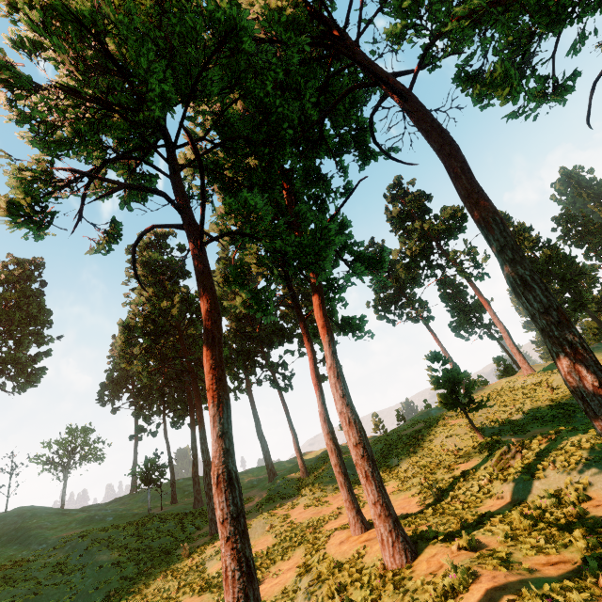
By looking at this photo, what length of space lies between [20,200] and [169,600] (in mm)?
19252

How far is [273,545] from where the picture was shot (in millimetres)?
16703

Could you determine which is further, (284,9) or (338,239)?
(284,9)

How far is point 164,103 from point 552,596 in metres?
12.6

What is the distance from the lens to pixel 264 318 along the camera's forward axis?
8.86 m

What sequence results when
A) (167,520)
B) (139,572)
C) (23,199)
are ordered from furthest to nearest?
(167,520), (139,572), (23,199)

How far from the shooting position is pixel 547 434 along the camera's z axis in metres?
14.0

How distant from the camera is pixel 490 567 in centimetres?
697

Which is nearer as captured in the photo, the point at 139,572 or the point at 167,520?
the point at 139,572

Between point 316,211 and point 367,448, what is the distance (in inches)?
538

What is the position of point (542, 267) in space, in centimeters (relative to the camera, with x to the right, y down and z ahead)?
(3524, -488, 4397)

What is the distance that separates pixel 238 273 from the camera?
9109 millimetres

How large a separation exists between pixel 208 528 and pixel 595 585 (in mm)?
27600

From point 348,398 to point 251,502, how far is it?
25.8 meters

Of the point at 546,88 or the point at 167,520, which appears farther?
the point at 167,520

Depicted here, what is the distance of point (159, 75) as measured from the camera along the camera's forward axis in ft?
21.4

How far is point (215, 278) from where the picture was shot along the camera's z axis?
1734 centimetres

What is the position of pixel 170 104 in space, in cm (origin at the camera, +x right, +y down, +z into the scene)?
(-303, -457, 701)

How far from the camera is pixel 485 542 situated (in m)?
9.20

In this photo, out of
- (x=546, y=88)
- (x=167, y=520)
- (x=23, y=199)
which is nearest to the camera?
(x=23, y=199)

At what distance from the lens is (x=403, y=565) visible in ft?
29.7

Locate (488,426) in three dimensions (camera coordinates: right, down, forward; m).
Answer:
(13.72, 9.18, 22.00)

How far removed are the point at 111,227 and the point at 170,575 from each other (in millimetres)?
20654
